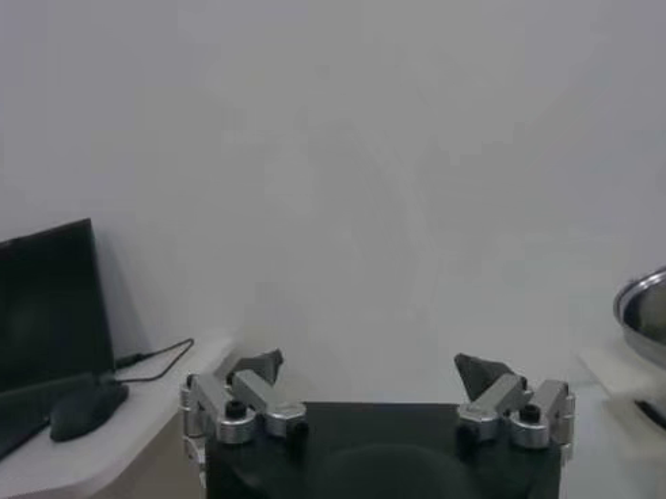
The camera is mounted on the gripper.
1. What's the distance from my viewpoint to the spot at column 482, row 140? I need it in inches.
approx. 25.0 inches
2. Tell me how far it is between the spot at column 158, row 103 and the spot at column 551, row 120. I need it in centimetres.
approx. 59.7 centimetres
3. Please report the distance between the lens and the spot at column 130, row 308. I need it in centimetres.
approx. 79.7 centimetres
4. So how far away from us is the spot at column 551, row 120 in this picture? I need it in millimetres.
approx. 613 millimetres
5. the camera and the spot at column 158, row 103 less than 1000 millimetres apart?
yes
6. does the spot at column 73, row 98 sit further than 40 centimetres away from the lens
yes
